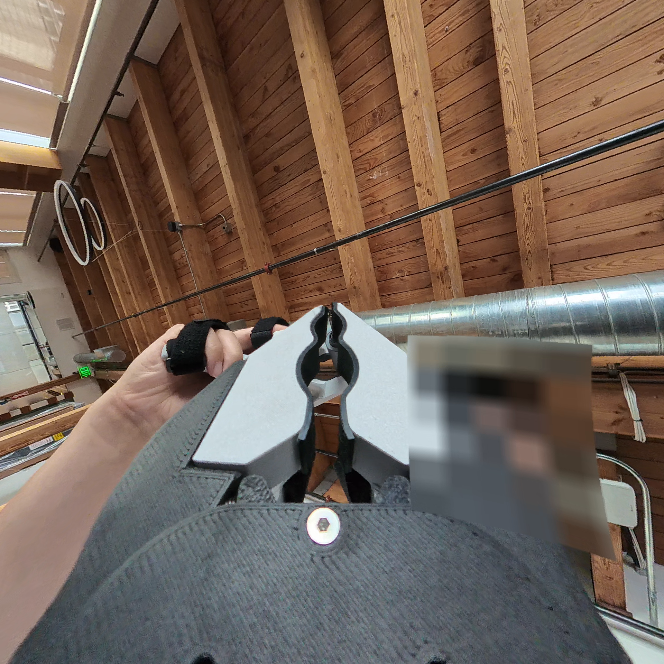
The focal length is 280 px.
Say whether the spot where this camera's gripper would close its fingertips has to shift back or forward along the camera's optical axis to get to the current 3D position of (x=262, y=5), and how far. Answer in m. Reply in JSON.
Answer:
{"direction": "forward", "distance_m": 2.301}

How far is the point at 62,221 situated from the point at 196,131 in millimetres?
1817

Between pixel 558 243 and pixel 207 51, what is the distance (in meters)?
3.582

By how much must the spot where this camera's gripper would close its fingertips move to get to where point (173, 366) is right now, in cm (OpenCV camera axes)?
(-11.2, 3.9, 4.5)

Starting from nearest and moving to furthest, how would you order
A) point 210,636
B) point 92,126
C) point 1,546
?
1. point 210,636
2. point 1,546
3. point 92,126

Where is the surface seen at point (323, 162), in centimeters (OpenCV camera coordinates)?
(-6.6, -132.3, 217.7)

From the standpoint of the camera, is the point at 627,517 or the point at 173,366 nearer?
the point at 173,366

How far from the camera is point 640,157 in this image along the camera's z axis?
1.430 m

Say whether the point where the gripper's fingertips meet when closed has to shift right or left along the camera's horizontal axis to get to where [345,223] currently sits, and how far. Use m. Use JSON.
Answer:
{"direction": "right", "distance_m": 0.107}

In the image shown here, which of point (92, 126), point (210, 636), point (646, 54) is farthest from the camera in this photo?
point (92, 126)

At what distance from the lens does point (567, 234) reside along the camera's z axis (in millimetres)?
1681

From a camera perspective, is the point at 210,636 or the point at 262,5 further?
the point at 262,5

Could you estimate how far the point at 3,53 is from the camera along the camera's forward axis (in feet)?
10.002

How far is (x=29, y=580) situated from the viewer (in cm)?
15.7

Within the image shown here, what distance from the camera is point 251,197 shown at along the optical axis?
300.9 cm

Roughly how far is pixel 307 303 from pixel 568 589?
3078mm

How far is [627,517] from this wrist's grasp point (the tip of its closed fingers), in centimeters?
223.2

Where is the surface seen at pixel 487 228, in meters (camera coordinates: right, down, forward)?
(1.068, -0.708, 1.910)

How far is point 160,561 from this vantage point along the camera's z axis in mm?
46

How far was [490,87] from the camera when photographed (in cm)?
170.6

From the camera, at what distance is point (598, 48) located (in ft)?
4.669

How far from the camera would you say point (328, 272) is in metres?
2.809

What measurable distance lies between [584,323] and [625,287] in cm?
20.0

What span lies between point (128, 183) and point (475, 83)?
4757mm

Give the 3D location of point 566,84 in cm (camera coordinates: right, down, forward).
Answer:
(128.0, -135.4, 152.2)

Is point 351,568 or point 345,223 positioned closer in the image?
point 351,568

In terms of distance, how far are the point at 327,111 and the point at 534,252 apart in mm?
1809
